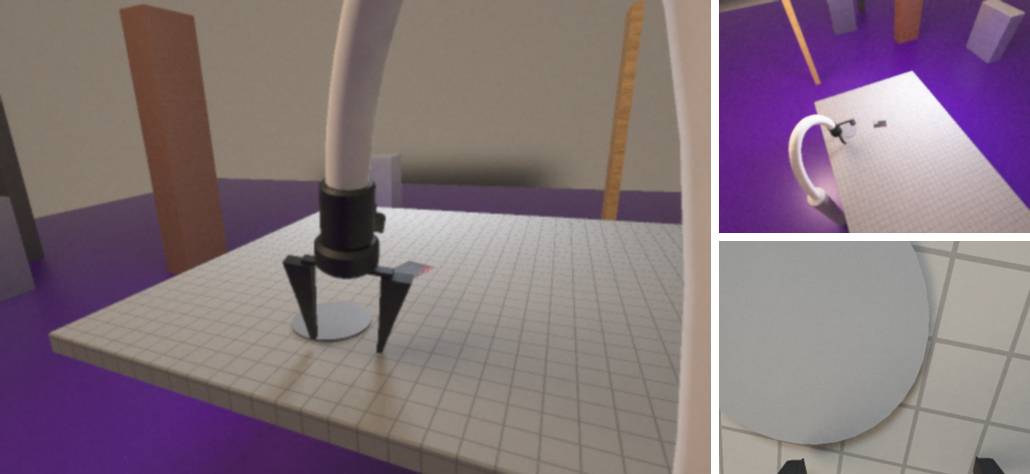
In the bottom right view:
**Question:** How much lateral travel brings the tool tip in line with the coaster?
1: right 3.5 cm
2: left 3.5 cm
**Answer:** 2: left 3.5 cm

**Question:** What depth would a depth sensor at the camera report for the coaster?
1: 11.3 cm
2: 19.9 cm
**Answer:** 1: 11.3 cm

